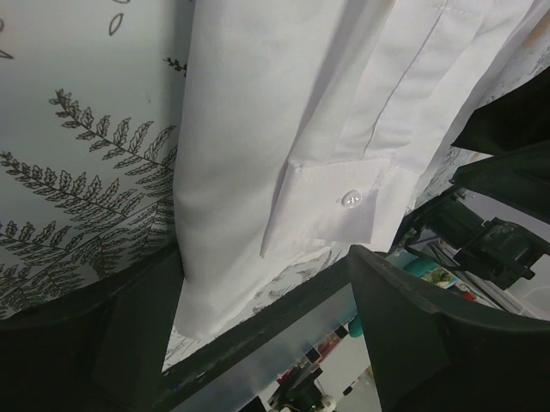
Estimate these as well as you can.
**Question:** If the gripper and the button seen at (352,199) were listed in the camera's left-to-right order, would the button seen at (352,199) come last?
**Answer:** yes

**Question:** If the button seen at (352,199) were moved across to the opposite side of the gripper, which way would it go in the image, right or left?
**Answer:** left

